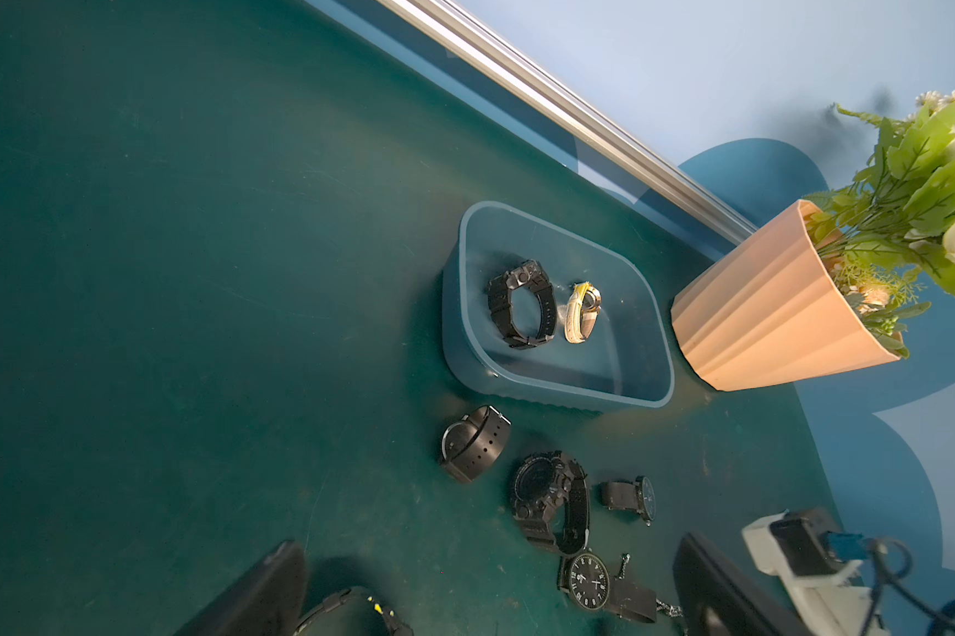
**Range to the blue-grey storage box at (x=459, y=342) (centimetres)?**
Close to 27.3 cm.

**Which direction, left or right, aligns the end effector with the blue-grey storage box at (x=459, y=342)?**
It's left for the blue-grey storage box at (x=459, y=342).

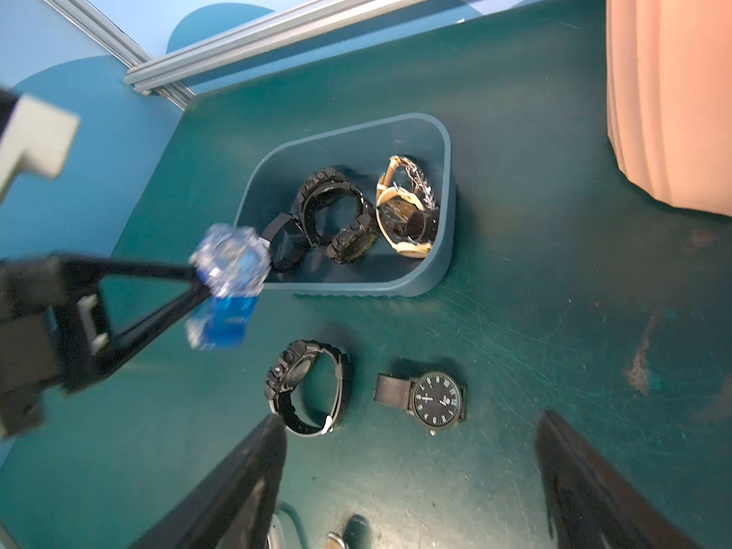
**Range to the storage box at (x=445, y=200) (centimetres)?**
Close to 24.7 cm.

**Which direction, left or right, aligns the end effector with the storage box at (x=445, y=200)?**
It's right for the storage box at (x=445, y=200).

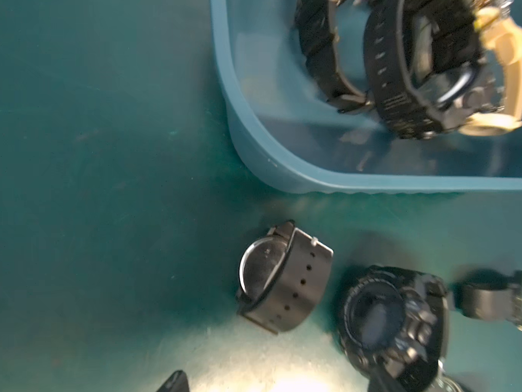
**Range to the black watch at (x=283, y=278) (centimetres)?**
Close to 10.8 cm.

